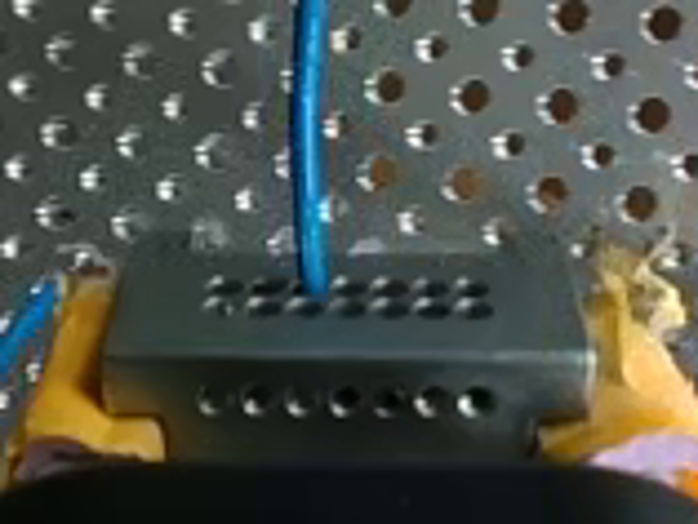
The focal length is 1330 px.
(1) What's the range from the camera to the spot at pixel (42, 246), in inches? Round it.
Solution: 14
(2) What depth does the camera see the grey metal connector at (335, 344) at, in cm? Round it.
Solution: 12
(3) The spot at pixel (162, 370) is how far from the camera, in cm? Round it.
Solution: 12
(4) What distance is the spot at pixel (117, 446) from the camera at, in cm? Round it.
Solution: 12
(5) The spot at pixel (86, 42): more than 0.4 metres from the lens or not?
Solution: No
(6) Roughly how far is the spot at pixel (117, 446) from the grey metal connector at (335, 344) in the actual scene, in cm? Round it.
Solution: 2
